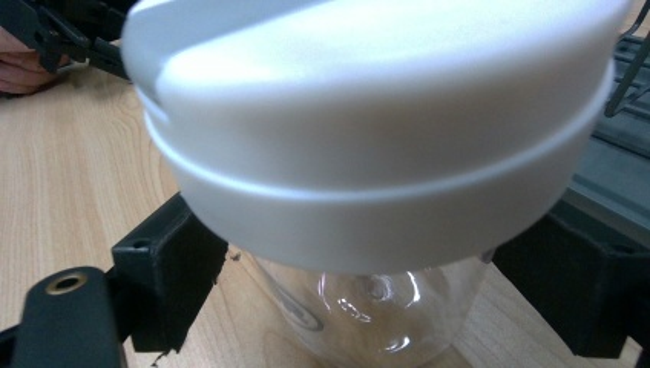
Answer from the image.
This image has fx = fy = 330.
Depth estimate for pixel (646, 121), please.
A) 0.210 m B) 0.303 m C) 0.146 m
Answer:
C) 0.146 m
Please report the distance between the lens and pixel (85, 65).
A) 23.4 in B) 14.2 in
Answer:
B) 14.2 in
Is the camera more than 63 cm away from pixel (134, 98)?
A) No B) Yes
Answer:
A) No
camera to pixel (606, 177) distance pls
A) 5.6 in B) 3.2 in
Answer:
A) 5.6 in
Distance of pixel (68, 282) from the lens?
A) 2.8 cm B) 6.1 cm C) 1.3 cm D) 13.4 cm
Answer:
B) 6.1 cm
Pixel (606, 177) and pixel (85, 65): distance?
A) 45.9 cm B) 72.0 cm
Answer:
A) 45.9 cm
